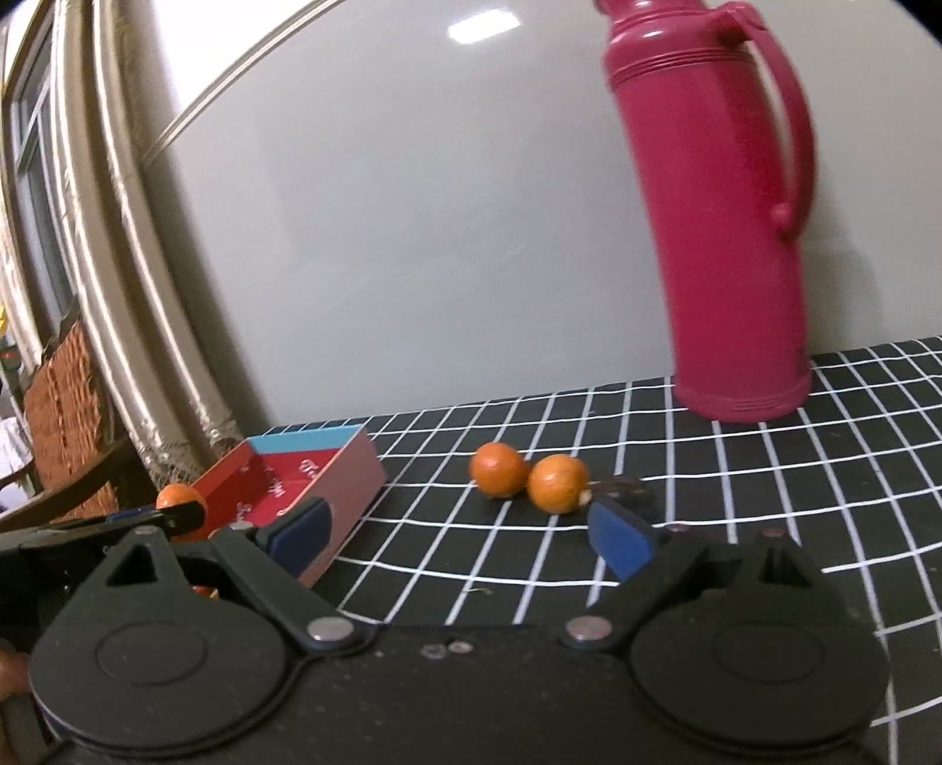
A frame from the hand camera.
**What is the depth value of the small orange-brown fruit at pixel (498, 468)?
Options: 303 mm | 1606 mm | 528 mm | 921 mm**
303 mm

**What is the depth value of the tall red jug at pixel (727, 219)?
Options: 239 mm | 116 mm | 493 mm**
239 mm

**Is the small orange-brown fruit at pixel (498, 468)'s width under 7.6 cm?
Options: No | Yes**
Yes

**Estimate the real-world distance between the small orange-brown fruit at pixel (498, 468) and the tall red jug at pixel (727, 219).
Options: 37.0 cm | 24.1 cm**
24.1 cm

